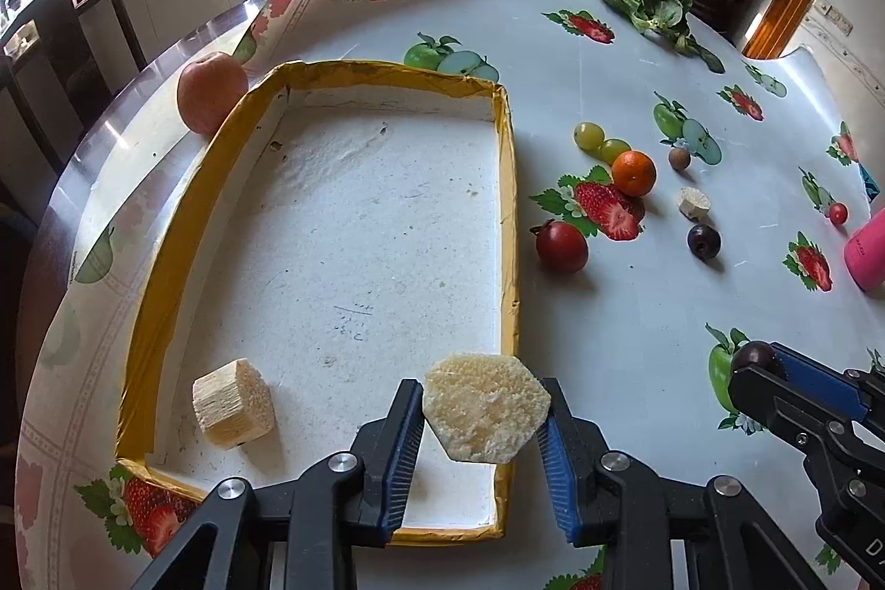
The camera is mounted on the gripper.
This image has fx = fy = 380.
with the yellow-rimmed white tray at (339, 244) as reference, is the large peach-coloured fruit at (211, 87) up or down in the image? up
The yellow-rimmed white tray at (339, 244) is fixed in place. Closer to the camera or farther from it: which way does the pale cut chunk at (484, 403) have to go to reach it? farther
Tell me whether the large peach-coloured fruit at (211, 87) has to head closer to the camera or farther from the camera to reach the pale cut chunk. closer
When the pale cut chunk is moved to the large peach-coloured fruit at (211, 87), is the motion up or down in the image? up
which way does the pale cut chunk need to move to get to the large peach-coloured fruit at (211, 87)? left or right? left
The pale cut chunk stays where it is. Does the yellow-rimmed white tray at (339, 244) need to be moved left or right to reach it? right
